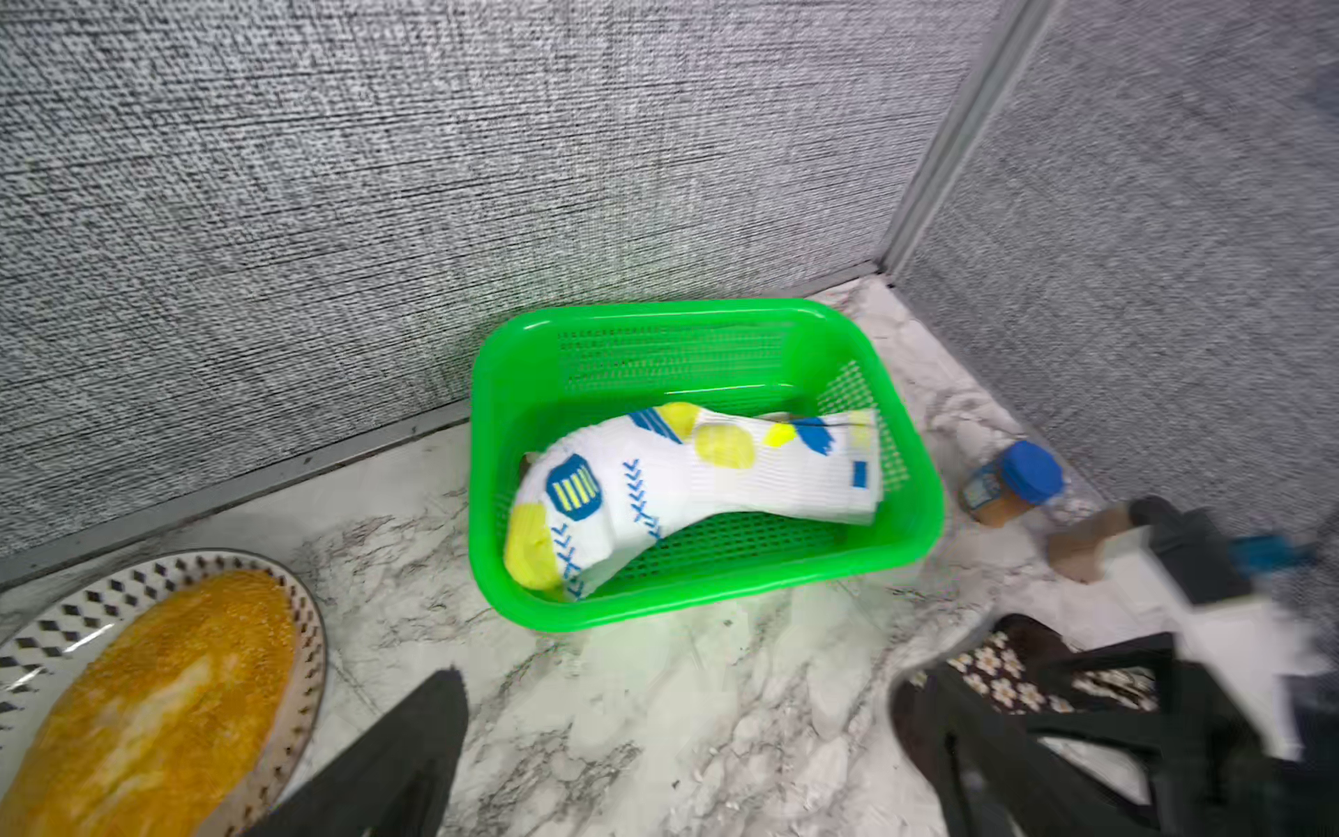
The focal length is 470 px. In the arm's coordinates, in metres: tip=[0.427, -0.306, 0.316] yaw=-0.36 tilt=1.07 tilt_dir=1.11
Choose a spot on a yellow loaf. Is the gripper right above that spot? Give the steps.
Yellow loaf: at (160, 695)
Where the gripper would land: (613, 743)
Gap right in the picture ≈ -0.256 m
Gap up in the picture ≈ 0.019 m
Picture right, in the arm's axes = (cos(yaw), sin(yaw)) = (cos(-0.36), sin(-0.36)) = (0.936, -0.352)
Picture up, in the arm's axes = (-sin(yaw), cos(yaw)) = (0.352, 0.936)
Move = gap right × picture right + gap up × picture up = -0.256 × (0.936, -0.352) + 0.019 × (0.352, 0.936) = (-0.233, 0.108) m
New position = tip + move = (0.427, -0.306) + (-0.233, 0.108) = (0.194, -0.198) m
Length of the move = √((-0.233)² + 0.108²) = 0.257 m
Lined up (within 0.02 m)? 0.257 ≥ 0.02, so no
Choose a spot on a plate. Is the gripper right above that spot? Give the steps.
Plate: at (309, 630)
Where the gripper would land: (613, 743)
Gap right in the picture ≈ -0.215 m
Gap up in the picture ≈ 0.061 m
Picture right, in the arm's axes = (cos(yaw), sin(yaw)) = (cos(-0.36), sin(-0.36)) = (0.936, -0.352)
Picture up, in the arm's axes = (-sin(yaw), cos(yaw)) = (0.352, 0.936)
Move = gap right × picture right + gap up × picture up = -0.215 × (0.936, -0.352) + 0.061 × (0.352, 0.936) = (-0.180, 0.133) m
New position = tip + move = (0.427, -0.306) + (-0.180, 0.133) = (0.247, -0.173) m
Length of the move = √((-0.180)² + 0.133²) = 0.224 m
Lined up (within 0.02 m)? 0.224 ≥ 0.02, so no
